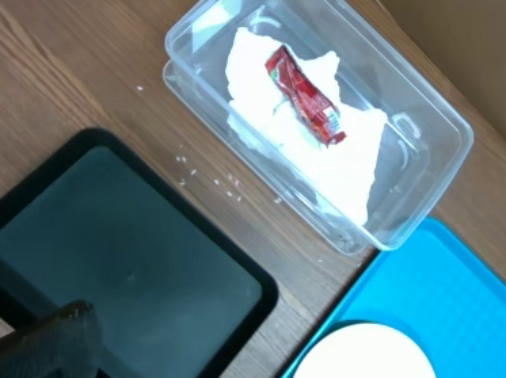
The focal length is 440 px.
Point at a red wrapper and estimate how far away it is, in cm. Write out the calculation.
Location: (316, 109)
Opposite edges: (271, 56), (340, 140)
Size in the image = sqrt((340 - 271)^2 + (140 - 56)^2) = 109 px
Actual size ≈ 13.4 cm
Depth = focal length * actual size / size in the image = 440 * 13.4 / 109 = 54.1 cm
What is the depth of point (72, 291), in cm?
44.1
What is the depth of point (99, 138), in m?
0.479
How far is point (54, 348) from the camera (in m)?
0.079
